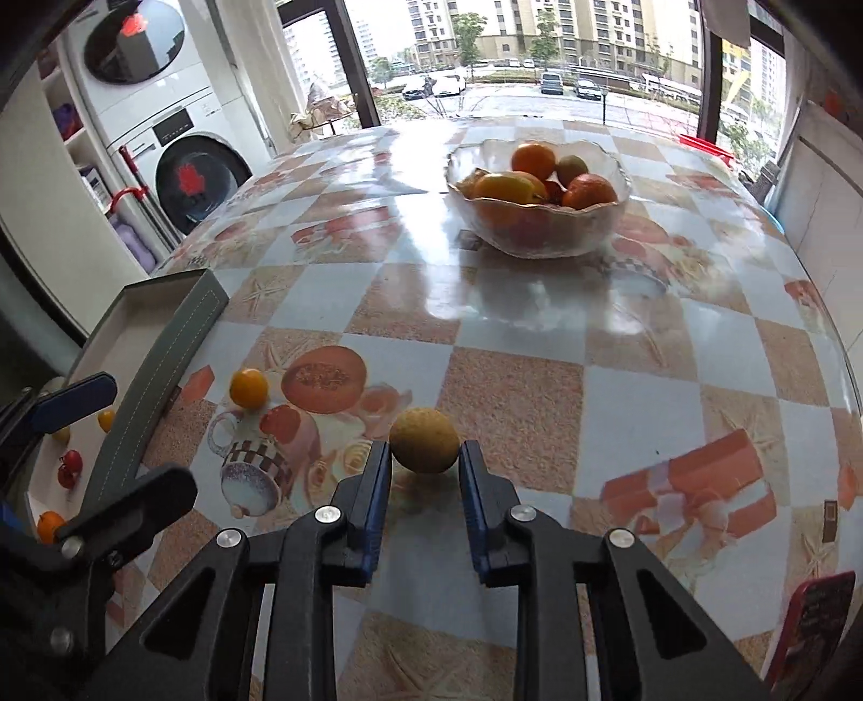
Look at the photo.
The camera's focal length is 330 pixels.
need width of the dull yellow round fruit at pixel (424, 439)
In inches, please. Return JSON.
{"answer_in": 1.0}
